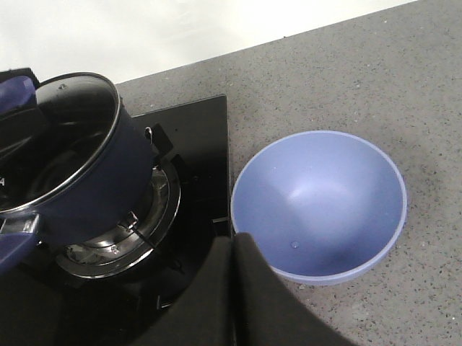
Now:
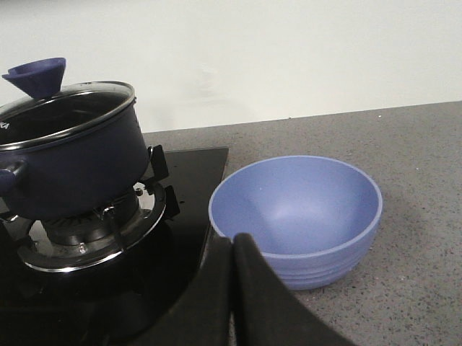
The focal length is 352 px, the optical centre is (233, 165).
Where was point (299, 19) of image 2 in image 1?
out of view
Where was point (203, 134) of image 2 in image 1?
[194, 75]
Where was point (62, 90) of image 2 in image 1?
[37, 100]
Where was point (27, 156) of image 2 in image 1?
[37, 209]
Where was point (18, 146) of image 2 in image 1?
[26, 207]
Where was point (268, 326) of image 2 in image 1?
on the gripper
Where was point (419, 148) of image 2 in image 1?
[432, 68]
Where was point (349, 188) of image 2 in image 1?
[367, 163]
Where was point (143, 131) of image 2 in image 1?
[127, 80]
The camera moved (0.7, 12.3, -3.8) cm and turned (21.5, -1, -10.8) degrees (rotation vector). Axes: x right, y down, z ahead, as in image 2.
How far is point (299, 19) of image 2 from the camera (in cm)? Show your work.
Match in image 1: out of view, so can't triangulate
Depth by eye ≈ 57.1 cm
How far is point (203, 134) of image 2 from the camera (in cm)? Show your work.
Match in image 1: (194, 75)
Lens distortion: small
Corrected for the turn = (194, 75) rotated by (-21.5, 1, 10.8) degrees = (206, 203)
Parallax in y = 203 - 134 = 69 px
Pixels from centre = 203 - 165 = 38 px
Depth = (focal length * move down - pixels from centre * move ahead) / parallax = (352 * 12.3 - 38 * (-3.8)) / 69 = (4329.6 - (-144.4)) / 69 = 4474 / 69 = 64.8 cm
